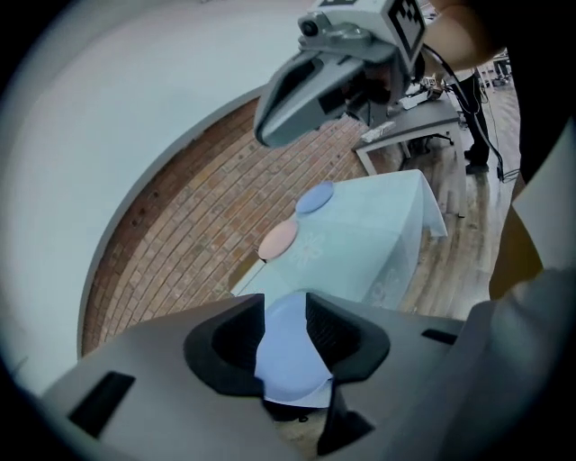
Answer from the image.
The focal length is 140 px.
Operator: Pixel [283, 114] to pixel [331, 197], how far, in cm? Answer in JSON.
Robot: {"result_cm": 63.7}
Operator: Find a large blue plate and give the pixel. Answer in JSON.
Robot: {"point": [291, 350]}
